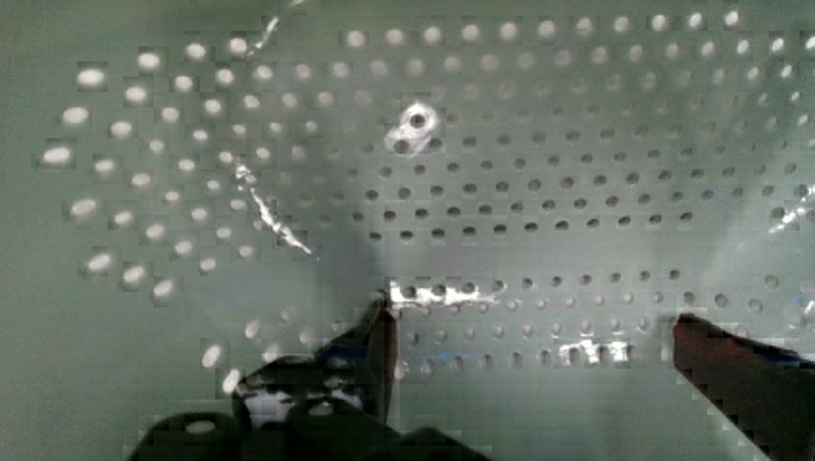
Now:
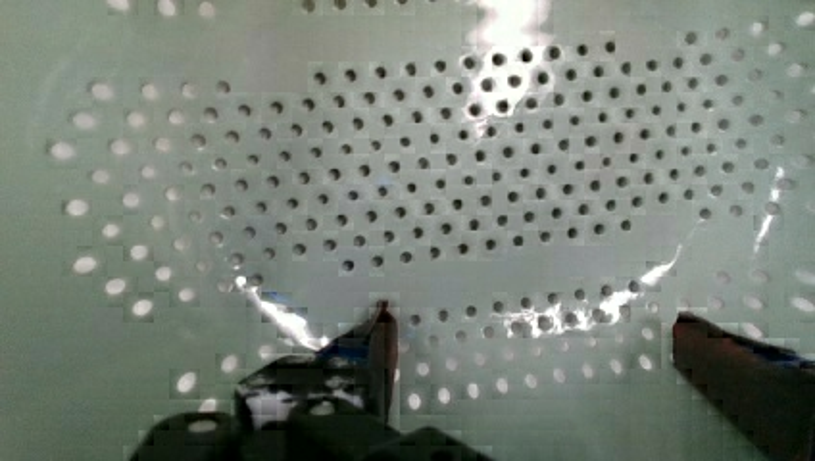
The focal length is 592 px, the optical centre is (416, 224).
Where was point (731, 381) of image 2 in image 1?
on the gripper
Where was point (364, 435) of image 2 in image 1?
on the gripper
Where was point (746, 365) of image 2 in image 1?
on the gripper
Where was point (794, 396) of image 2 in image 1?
on the gripper
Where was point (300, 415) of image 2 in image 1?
on the gripper
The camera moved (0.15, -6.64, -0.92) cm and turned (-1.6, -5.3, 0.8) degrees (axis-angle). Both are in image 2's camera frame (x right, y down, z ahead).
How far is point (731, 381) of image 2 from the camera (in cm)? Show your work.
In image 1: it moves with the camera, so can't triangulate
Depth ≈ 14.3 cm
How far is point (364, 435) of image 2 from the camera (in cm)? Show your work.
In image 1: it moves with the camera, so can't triangulate
Depth ≈ 9.6 cm
